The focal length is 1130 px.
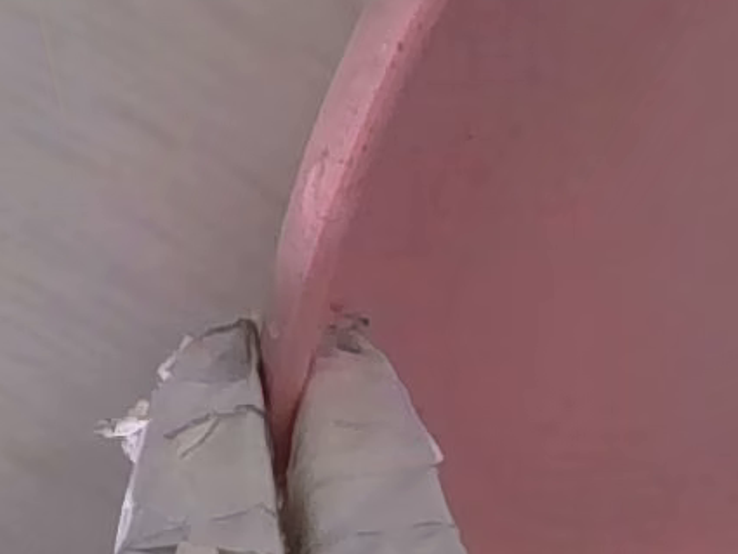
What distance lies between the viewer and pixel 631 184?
0.579 feet

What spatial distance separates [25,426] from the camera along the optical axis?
0.203 metres

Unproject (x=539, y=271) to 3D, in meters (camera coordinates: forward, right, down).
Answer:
(0.176, 0.024, 0.000)

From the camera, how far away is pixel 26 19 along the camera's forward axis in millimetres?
175

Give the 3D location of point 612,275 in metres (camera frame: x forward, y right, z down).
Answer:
(0.183, 0.036, 0.000)

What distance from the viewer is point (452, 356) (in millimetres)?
171

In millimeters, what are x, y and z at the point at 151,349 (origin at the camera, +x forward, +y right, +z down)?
(206, -40, 13)

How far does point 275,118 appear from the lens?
0.196 metres

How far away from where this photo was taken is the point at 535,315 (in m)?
0.179

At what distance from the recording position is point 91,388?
0.206m

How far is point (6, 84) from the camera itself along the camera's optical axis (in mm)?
178

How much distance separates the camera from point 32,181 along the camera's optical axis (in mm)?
186
